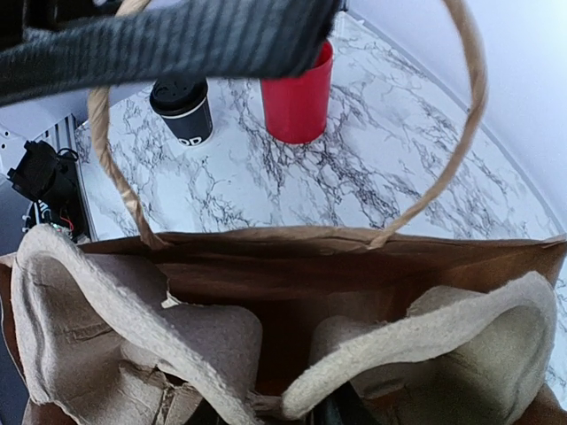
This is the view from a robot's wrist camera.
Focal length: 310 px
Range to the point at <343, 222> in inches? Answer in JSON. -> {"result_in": 17.0}
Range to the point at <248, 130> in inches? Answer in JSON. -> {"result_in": 19.9}
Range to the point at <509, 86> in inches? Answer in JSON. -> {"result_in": 16.3}
